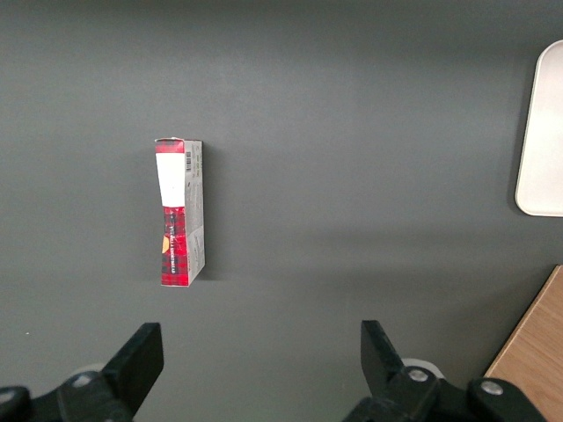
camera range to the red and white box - 43.5 cm.
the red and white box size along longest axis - 20.0 cm.
